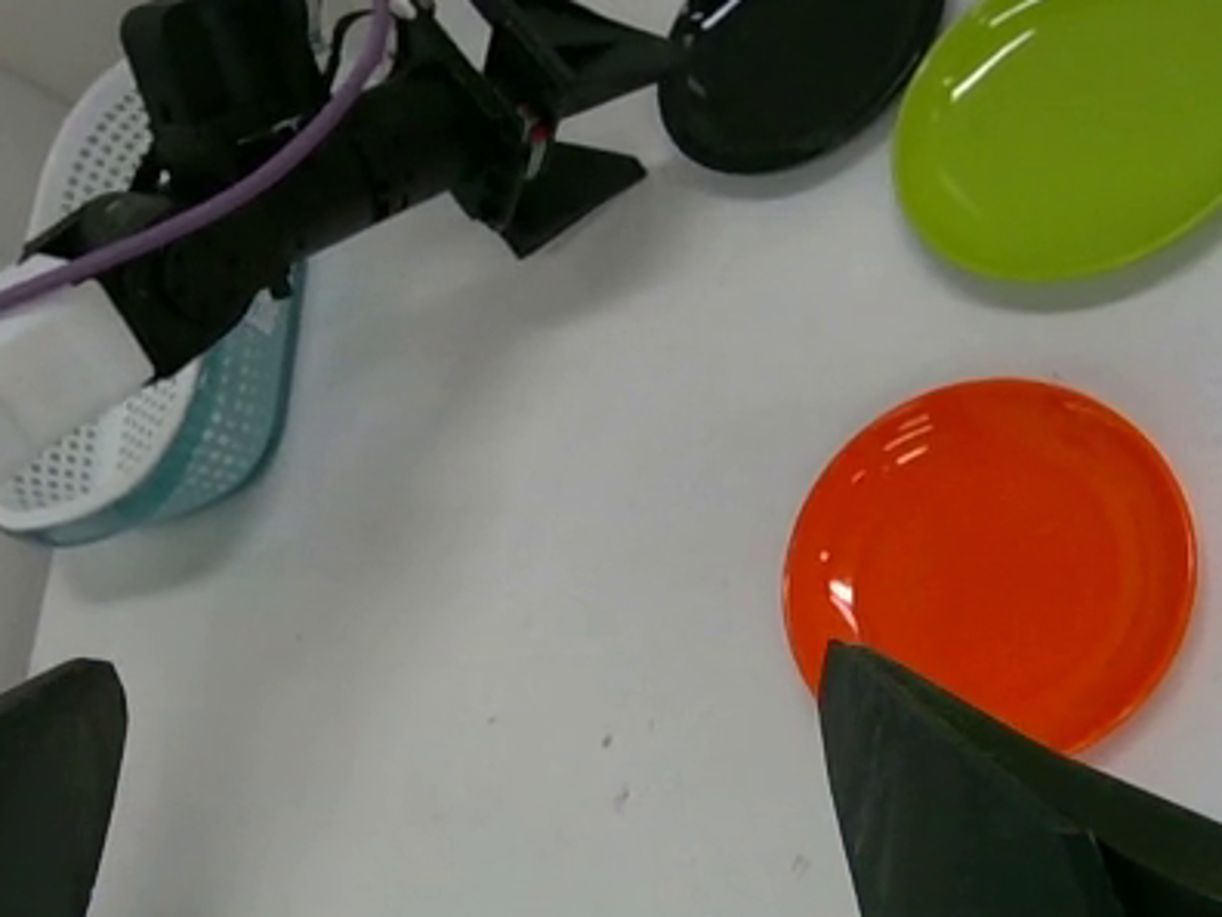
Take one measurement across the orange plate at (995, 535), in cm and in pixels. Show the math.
Actual size ≈ 14.5 cm
Opposite edges: (807, 503), (1192, 603)
Size in the image = √((1192 - 807)² + (603 - 503)²) = 398 px
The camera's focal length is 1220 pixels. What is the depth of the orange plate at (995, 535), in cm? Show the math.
Distance from the camera = focal length × actual size / size in the image = 1220 × 14.5 / 398 = 44.4 cm
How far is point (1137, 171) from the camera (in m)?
0.451
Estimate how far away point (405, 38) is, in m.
0.537
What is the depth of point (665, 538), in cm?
55.1
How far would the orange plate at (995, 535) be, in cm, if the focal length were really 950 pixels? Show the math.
Distance from the camera = focal length × actual size / size in the image = 950 × 14.5 / 398 = 34.6 cm
